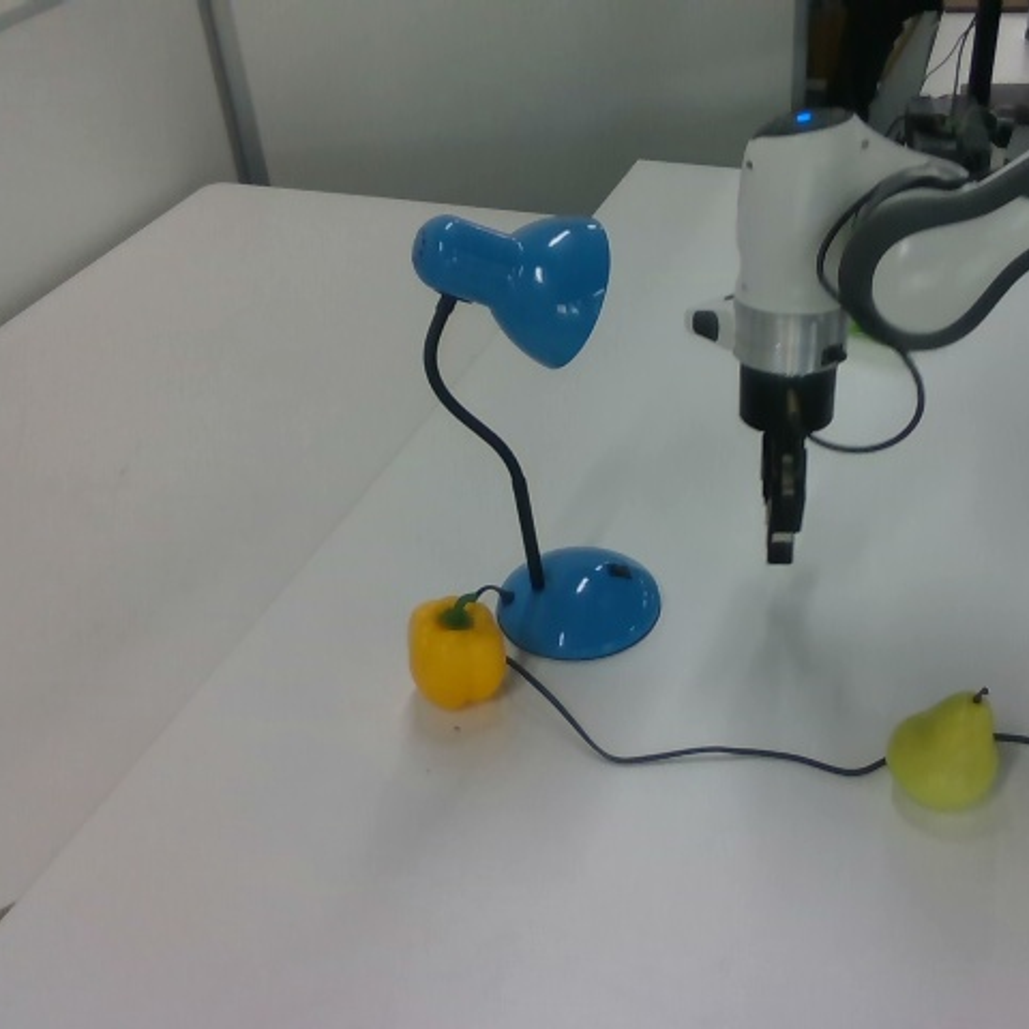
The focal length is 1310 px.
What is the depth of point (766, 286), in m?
0.94
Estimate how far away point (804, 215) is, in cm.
90.0
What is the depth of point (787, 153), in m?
0.89
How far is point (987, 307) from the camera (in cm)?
83.8
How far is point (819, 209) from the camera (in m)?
0.90
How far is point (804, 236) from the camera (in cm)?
90.7
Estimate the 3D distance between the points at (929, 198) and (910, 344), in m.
0.09
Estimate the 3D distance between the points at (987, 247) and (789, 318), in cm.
16.7
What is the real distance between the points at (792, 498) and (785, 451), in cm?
3.8
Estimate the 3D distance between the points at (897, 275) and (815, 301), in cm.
11.7
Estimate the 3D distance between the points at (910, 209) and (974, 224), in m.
0.04
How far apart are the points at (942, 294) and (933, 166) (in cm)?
13.3
